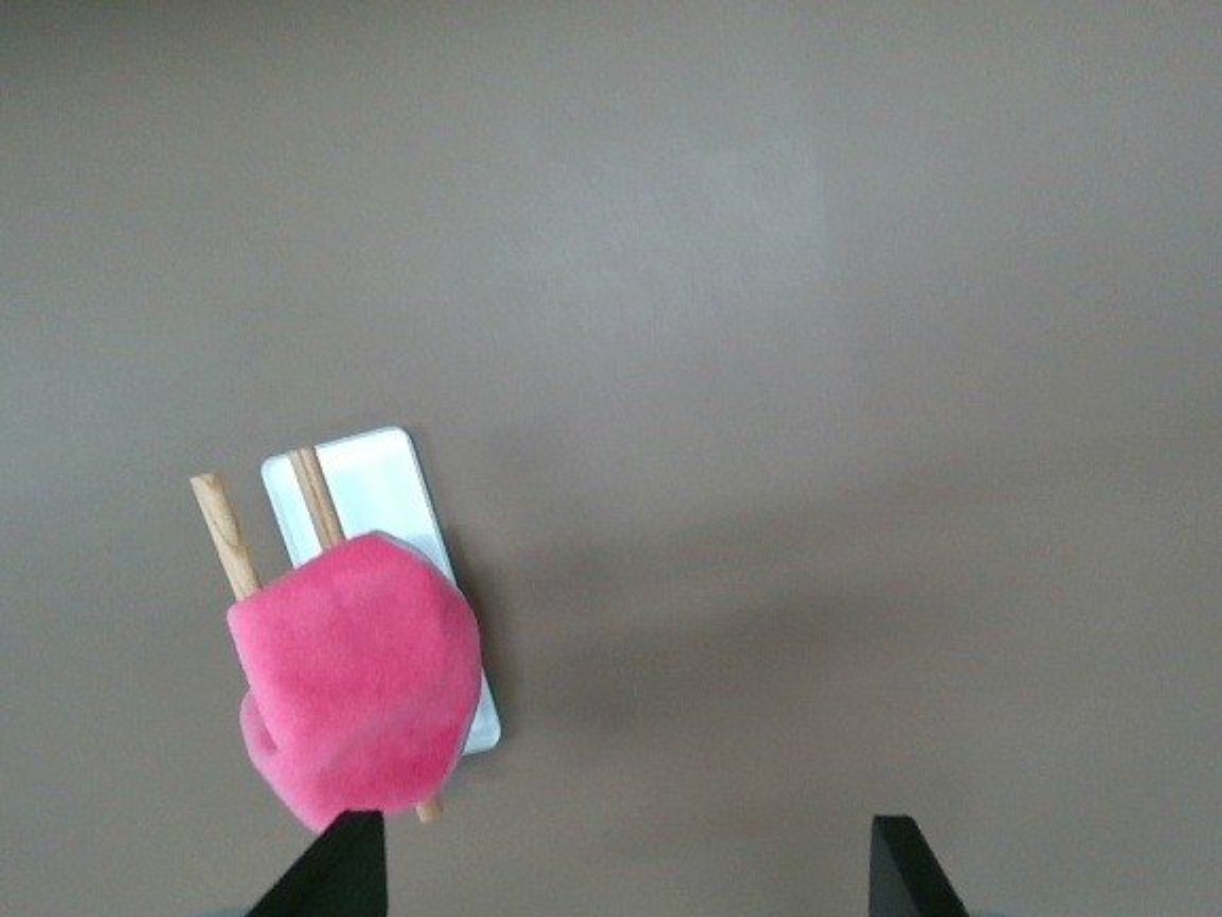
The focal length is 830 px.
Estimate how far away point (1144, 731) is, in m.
0.59
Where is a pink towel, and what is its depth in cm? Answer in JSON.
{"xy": [361, 646], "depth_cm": 46.4}
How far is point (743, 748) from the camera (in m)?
0.60
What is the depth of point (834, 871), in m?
0.62
